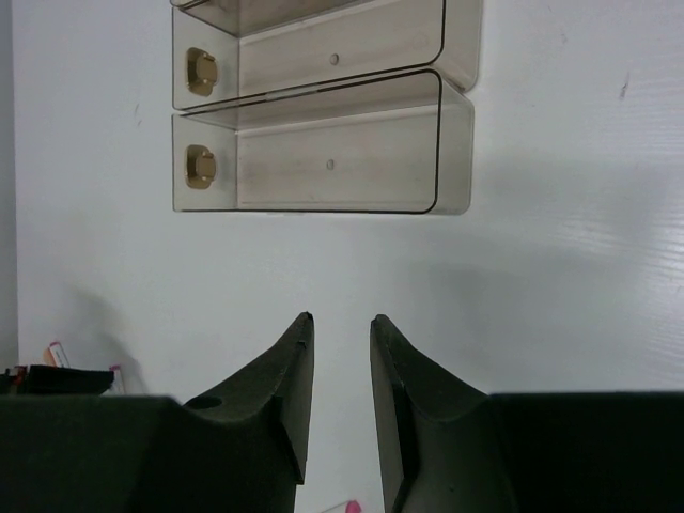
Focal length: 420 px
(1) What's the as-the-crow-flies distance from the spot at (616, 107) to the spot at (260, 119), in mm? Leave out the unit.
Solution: 253
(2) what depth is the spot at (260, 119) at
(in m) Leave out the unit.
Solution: 0.348
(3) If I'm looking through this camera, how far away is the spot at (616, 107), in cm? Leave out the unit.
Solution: 22.8
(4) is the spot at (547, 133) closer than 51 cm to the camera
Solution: Yes.
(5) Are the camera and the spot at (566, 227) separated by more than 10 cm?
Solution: Yes.
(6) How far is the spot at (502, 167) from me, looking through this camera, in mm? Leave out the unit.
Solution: 263
